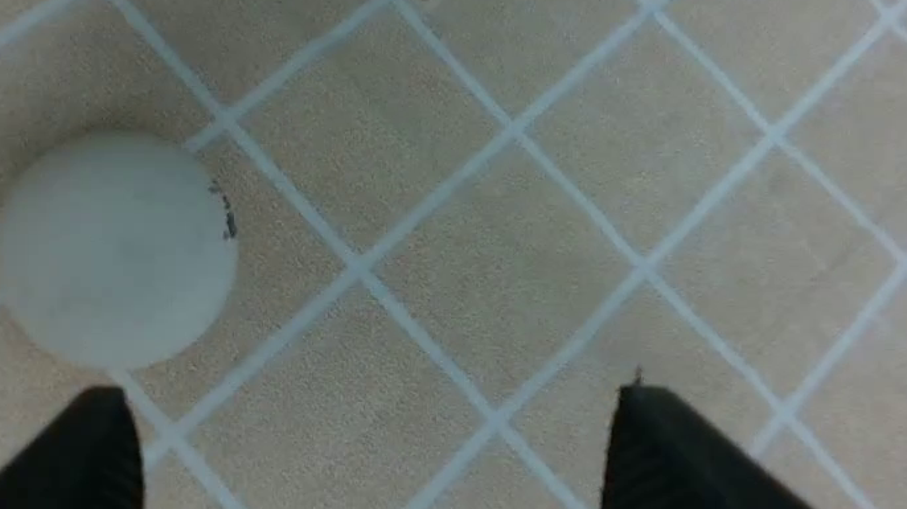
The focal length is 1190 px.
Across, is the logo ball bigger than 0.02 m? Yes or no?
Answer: yes
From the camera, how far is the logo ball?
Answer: 0.180 m
